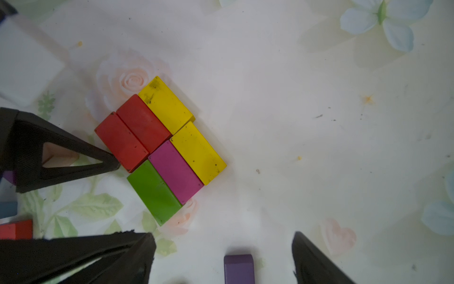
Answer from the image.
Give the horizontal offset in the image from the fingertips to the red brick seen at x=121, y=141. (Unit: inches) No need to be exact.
4 inches left
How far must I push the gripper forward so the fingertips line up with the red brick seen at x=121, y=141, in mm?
95 millimeters
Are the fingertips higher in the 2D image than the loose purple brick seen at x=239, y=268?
yes
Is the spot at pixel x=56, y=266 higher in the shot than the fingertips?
no
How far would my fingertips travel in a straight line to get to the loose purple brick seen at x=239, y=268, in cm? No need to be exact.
9 centimeters
